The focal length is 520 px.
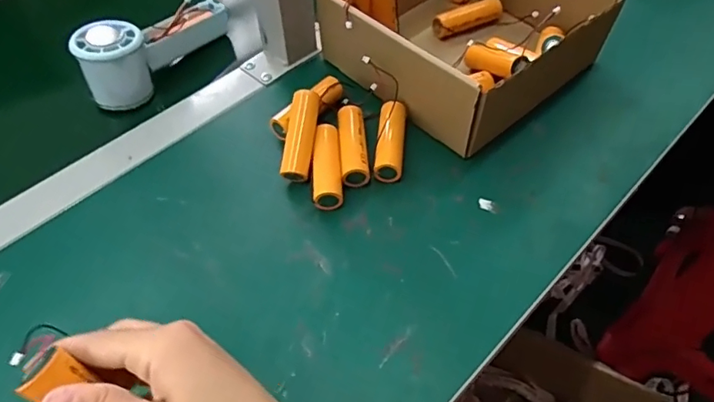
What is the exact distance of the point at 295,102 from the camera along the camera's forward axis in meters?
0.418

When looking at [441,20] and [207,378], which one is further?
[441,20]

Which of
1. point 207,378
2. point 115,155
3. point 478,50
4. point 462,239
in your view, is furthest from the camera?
point 478,50

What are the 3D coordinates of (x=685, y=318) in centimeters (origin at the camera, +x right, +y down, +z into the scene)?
(57.1, 20.4, 90.8)

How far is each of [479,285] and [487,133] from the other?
0.130 m

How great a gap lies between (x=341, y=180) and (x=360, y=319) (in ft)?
0.361

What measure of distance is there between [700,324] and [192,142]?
34.75 inches

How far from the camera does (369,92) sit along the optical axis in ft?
1.514

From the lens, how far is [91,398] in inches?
8.11

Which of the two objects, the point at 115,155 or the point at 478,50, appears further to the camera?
the point at 478,50

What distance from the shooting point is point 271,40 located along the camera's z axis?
490 millimetres

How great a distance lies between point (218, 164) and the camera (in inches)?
16.59

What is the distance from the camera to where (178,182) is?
40.9 cm

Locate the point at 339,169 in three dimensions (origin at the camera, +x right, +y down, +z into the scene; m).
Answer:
(-0.013, -0.024, 0.401)

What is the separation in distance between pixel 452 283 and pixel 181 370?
0.679 ft

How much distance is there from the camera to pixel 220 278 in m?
0.362

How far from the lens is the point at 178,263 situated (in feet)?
1.205

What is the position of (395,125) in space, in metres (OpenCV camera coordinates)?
(0.031, -0.061, 0.422)

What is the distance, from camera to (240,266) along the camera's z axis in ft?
1.207

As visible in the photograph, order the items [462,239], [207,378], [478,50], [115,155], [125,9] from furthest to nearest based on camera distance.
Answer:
1. [125,9]
2. [478,50]
3. [115,155]
4. [462,239]
5. [207,378]

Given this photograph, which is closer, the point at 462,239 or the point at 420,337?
the point at 420,337

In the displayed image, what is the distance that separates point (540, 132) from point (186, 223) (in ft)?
0.984

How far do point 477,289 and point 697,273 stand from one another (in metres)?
0.767
